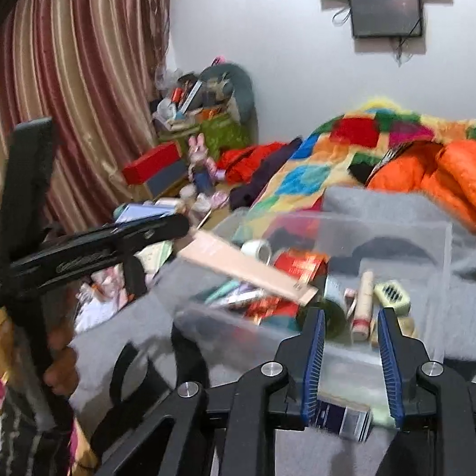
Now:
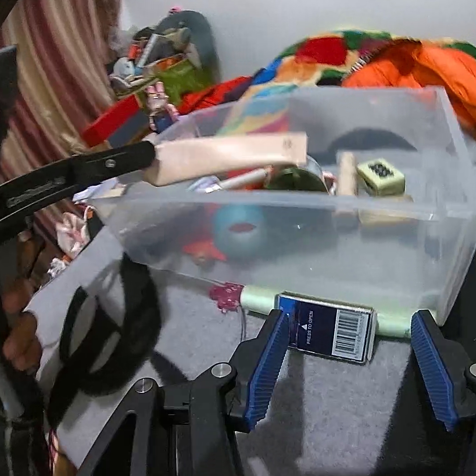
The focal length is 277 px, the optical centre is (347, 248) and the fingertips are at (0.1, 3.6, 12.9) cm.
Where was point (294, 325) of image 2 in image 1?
[315, 411]
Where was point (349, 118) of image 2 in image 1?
[372, 227]
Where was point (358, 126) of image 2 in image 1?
[380, 235]
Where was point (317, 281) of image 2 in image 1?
[335, 385]
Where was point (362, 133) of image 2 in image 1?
[384, 241]
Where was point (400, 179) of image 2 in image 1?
[406, 304]
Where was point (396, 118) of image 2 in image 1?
[413, 232]
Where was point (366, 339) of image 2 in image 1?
[363, 427]
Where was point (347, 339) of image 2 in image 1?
[350, 427]
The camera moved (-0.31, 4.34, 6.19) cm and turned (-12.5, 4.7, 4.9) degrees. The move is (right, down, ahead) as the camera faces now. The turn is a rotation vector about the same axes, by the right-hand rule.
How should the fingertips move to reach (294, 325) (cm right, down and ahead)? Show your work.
In image 1: (315, 411)
Lens distortion: too large to triangulate
Depth by eye ≈ 13.3 cm
Right of the camera ≈ -2.7 cm
Down from the camera ≈ 3.9 cm
From the fingertips = (right, down, depth) − fingertips = (-2.7, 3.9, 13.3) − (0.1, 3.6, 12.9) = (-2.8, 0.3, 0.4) cm
Between the fingers? maybe
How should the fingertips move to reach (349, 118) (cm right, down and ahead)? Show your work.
In image 1: (372, 227)
Lens distortion: too large to triangulate
Depth by eye ≈ 21.9 cm
Right of the camera ≈ 0.2 cm
Down from the camera ≈ -11.2 cm
From the fingertips = (right, down, depth) − fingertips = (0.2, -11.2, 21.9) − (0.1, 3.6, 12.9) = (0.1, -14.8, 9.0) cm
Between the fingers? no
